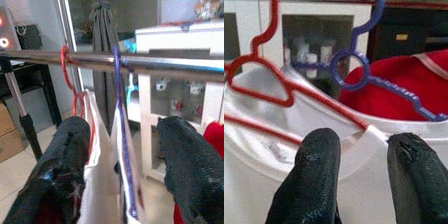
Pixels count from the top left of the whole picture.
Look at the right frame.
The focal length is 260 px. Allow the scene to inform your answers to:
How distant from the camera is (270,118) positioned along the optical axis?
0.952 feet

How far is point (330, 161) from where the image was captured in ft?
0.248

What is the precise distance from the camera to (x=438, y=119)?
25.4 cm

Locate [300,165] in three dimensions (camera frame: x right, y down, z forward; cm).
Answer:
(-1.0, 1.5, 7.4)

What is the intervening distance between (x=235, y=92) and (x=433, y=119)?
8.07 inches

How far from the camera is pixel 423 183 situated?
0.220 feet

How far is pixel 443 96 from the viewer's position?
31.6 cm

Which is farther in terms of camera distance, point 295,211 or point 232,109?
point 232,109

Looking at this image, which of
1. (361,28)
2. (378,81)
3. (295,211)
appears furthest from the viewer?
(378,81)

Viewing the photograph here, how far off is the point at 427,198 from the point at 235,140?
232 mm

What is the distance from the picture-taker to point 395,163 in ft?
0.282

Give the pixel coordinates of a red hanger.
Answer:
[259, 74]

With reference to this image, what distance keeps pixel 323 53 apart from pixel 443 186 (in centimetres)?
92.8

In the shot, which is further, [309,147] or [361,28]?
[361,28]

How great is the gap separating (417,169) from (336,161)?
0.077 ft

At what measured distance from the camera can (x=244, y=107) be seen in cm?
28.4

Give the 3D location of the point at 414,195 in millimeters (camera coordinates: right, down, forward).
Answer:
(21, 22, 67)

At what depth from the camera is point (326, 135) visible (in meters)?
0.089

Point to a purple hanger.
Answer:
[353, 65]
